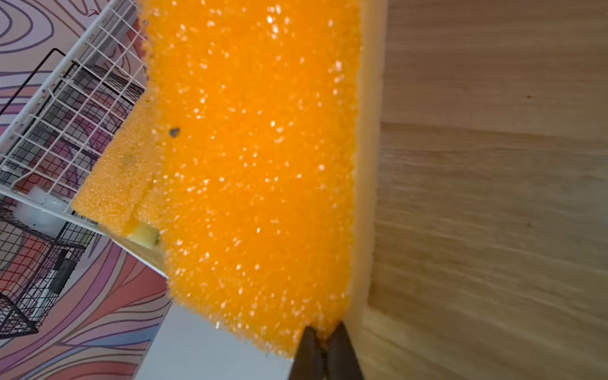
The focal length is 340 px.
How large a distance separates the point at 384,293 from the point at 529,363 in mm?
42

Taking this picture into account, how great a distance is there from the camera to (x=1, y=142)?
193 millimetres

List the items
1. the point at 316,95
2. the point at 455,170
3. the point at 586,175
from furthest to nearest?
the point at 455,170 → the point at 586,175 → the point at 316,95

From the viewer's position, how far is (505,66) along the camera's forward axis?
12.7 cm

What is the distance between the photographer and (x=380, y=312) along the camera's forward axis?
116 millimetres

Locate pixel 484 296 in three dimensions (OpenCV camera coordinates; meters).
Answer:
(0.053, 0.029, 0.102)

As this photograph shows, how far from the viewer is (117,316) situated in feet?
2.51

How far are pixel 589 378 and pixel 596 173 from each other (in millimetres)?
52

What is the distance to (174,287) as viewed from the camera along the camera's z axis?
0.12 m

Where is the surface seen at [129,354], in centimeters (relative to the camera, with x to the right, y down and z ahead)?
(-37.4, 32.6, 80.3)

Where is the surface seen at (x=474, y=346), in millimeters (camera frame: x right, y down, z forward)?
(48, 40, 99)

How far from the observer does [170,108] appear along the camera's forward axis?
0.321ft

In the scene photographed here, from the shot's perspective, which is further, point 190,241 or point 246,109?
point 190,241

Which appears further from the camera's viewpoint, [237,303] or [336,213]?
[237,303]

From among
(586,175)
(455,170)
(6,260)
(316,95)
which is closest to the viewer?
(316,95)

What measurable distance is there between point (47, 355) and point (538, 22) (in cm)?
86.1

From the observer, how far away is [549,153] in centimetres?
10.7

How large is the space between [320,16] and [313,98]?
0.053 ft

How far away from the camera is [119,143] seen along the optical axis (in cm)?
22.2

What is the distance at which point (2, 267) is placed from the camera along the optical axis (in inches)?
23.42

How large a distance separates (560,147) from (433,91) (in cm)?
5.1

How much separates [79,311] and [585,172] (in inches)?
32.56
